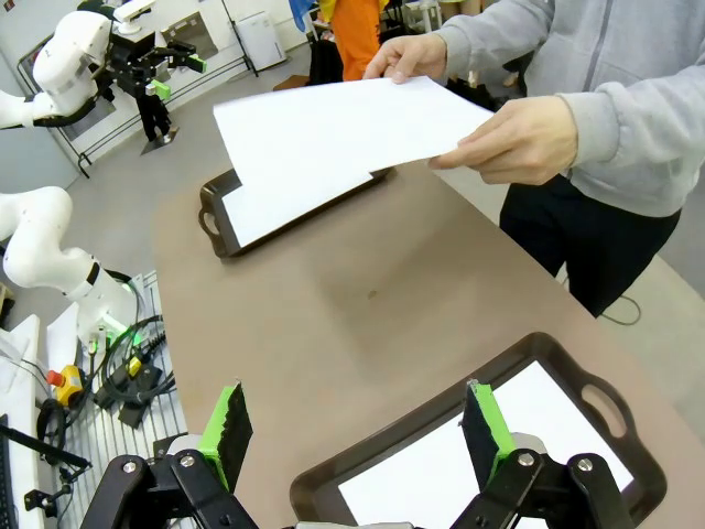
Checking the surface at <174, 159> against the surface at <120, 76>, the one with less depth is the surface at <120, 76>.
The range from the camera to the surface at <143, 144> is 358cm.
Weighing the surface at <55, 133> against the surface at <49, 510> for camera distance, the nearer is the surface at <49, 510>.
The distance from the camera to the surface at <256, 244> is 74cm.
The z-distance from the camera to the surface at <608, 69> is 41cm.
